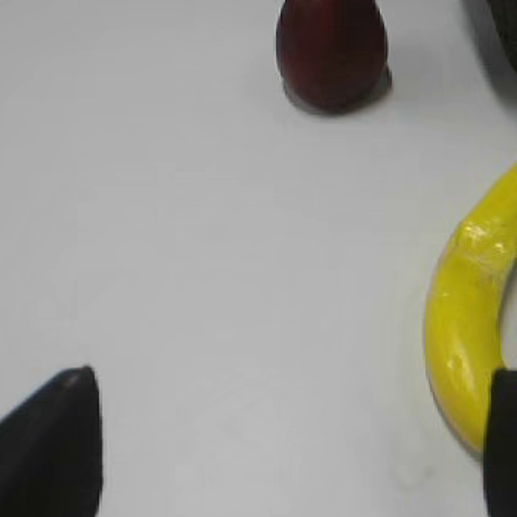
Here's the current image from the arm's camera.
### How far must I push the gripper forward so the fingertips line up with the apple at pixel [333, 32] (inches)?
14 in

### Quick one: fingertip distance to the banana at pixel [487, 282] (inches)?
10 in

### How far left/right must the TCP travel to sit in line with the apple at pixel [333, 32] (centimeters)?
3 cm to the right

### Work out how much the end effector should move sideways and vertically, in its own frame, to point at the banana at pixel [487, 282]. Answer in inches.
4 in to the right, then 3 in down

